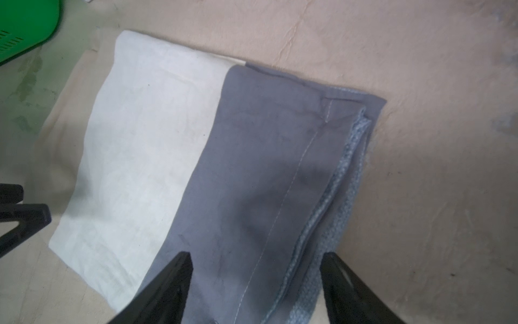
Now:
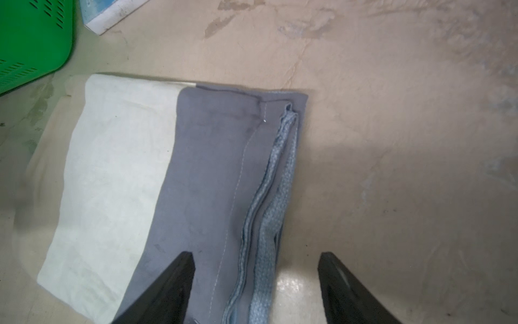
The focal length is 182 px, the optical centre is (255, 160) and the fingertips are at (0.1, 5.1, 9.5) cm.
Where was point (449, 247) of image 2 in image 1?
[455, 208]
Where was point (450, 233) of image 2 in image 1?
[457, 193]
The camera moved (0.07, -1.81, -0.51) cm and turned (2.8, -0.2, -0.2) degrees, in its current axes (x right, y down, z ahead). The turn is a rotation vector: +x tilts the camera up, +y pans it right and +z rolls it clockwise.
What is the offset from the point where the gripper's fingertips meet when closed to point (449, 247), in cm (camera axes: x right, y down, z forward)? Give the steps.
Match in image 1: (455, 208)
Lens distortion: small
With the camera's turn undone = (455, 208) rotated by (-2.8, 0.2, 0.2) degrees = (459, 219)
Parallax in y = 219 - 247 = -28 px
Pixels from centre = 219 - 160 = 59 px
Depth = (focal length · move down - pixels from centre · move ahead) / parallax = (182 · (-1.81) - 59 · (-0.51)) / (-28) = (-329.42 - (-30.09)) / (-28) = -299.33 / (-28) = 10.7 cm
Right of the camera ≈ 11.4 cm
Down from the camera ≈ 4.8 cm
Offset = (right, down, depth) - fingertips = (11.4, 4.8, 10.7) - (0.1, 5.1, 9.5) = (11.3, -0.3, 1.2) cm
Would the fingertips close on that exact spot? no
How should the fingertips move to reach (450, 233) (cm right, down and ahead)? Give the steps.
Match in image 1: (457, 193)
Lens distortion: small, but non-square pixels can throw off triangulation
Estimated depth ≈ 11.5 cm
Right of the camera ≈ 12.4 cm
Down from the camera ≈ 4.3 cm
Offset = (right, down, depth) - fingertips = (12.4, 4.3, 11.5) - (0.1, 5.1, 9.5) = (12.3, -0.8, 2.0) cm
Would the fingertips close on that exact spot? no
